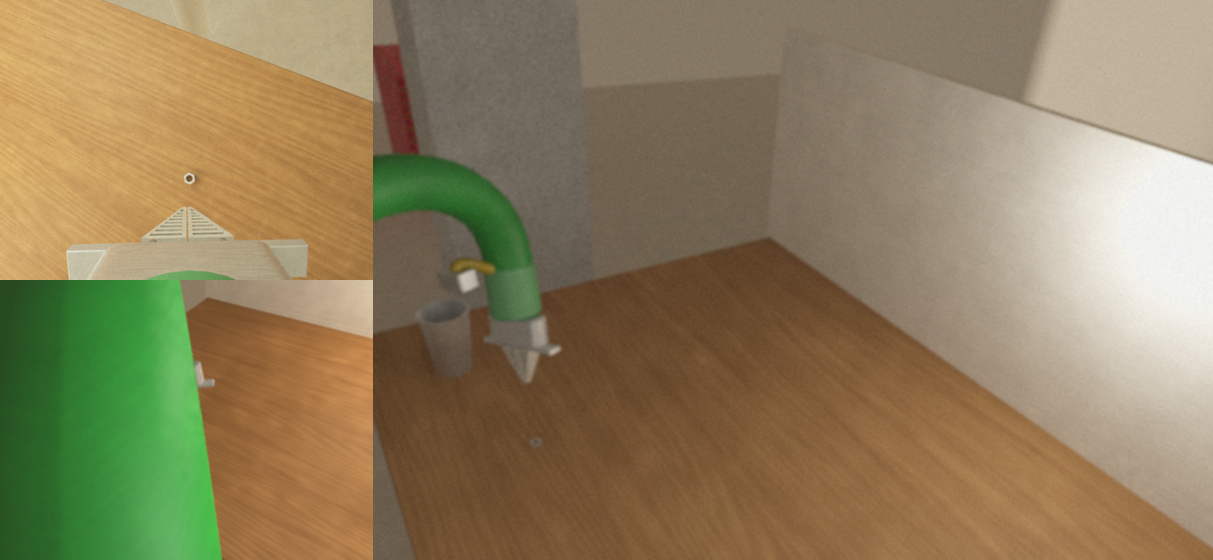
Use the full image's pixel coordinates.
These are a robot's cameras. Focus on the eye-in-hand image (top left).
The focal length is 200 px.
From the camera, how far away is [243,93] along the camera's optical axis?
0.803 ft

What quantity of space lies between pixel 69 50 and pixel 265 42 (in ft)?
3.14

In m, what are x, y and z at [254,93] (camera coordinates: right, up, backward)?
(0.082, 0.056, -0.242)

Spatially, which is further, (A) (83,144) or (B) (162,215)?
(A) (83,144)

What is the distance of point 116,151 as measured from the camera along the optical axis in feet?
0.91

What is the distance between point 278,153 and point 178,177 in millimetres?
124

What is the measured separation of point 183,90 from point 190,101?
17 millimetres

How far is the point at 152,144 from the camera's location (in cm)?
26.6

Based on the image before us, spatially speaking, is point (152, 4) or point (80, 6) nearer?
point (80, 6)

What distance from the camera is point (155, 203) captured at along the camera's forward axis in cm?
26.1

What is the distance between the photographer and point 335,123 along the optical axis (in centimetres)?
22.3

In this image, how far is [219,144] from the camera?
9.75 inches

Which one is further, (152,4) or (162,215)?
(152,4)

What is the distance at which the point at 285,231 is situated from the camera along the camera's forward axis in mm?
228

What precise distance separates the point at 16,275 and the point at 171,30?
1.383 ft

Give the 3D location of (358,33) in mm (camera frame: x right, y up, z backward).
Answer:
(779, 481, -908)

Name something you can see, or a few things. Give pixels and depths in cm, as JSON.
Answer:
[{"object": "nut", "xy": [187, 180], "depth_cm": 24.9}]

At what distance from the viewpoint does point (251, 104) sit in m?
0.24
